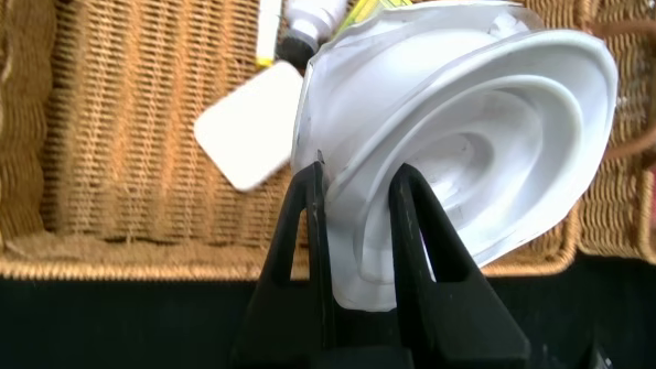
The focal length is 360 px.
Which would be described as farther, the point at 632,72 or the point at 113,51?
the point at 632,72

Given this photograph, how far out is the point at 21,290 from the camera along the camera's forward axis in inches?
8.51

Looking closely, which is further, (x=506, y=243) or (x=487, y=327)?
(x=506, y=243)

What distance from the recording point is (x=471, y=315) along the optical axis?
6.8 centimetres

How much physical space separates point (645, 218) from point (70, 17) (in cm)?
48.9

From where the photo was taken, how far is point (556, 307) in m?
0.38

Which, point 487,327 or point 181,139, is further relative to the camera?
point 181,139

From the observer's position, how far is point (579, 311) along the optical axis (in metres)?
0.40

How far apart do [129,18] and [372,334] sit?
0.30 meters

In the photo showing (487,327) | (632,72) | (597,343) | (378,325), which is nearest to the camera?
(487,327)

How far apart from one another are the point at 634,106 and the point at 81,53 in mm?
471

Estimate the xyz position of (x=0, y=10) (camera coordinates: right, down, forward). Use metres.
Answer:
(-0.156, -0.083, 0.167)

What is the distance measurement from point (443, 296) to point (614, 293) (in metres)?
0.48

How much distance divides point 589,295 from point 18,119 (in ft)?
1.75

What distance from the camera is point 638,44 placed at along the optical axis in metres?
0.34

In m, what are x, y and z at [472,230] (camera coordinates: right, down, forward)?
(0.054, 0.017, 0.134)

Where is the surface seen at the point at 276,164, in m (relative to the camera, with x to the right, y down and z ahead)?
(-0.036, -0.014, 0.246)

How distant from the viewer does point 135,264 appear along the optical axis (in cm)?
18.7

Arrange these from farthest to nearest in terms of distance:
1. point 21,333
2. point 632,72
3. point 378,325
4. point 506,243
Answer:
point 632,72 > point 378,325 > point 21,333 > point 506,243

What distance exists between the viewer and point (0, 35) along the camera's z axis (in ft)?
0.55

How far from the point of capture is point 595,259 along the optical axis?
407 mm

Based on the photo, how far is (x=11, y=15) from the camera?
17.3 cm
